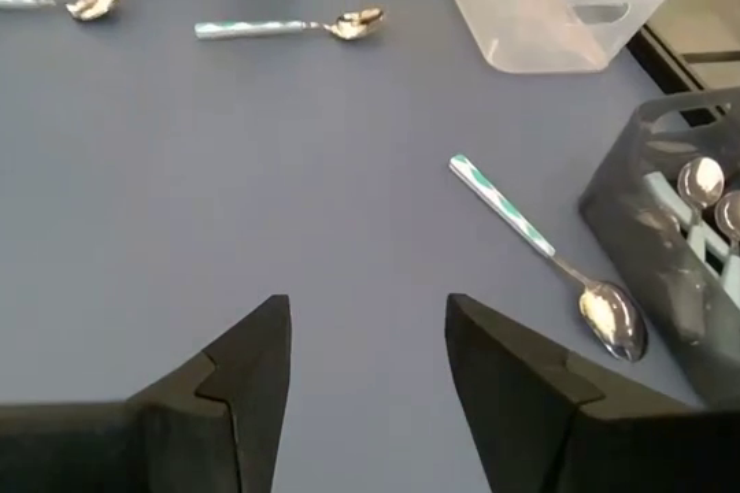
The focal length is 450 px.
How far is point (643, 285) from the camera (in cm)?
28.7
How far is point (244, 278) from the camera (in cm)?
28.9
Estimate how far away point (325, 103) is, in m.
0.381
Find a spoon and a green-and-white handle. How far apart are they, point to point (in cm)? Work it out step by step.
Spoon: pixel (355, 25), depth ≈ 42.0 cm
Green-and-white handle: pixel (462, 166), depth ≈ 33.5 cm
Gap in the image plane ≈ 16.6 cm
Depth gap = 42.0 - 33.5 = 8.5 cm
Total distance = √(gap in the image plane² + depth gap²) = √(16.6² + 8.5²) = 18.6 cm
